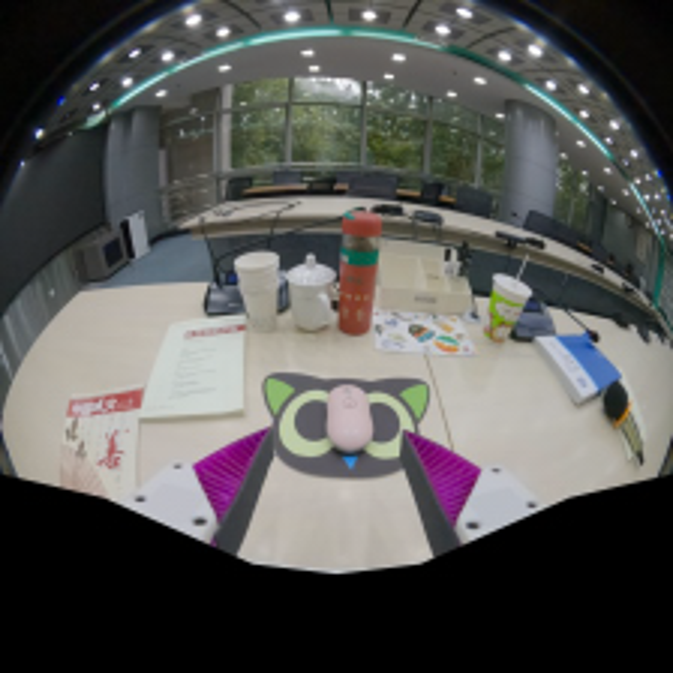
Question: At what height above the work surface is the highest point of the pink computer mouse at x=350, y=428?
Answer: 1.4 inches.

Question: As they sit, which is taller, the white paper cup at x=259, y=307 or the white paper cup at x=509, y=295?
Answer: The white paper cup at x=509, y=295.

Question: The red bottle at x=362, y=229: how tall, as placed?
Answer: 8.4 inches.

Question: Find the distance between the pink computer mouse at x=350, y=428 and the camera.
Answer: 11.6 inches.

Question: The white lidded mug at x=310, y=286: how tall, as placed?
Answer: 4.5 inches.

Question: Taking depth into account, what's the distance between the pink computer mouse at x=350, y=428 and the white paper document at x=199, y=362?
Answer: 11.0 inches.

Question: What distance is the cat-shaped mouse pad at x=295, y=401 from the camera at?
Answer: 14.4 inches.

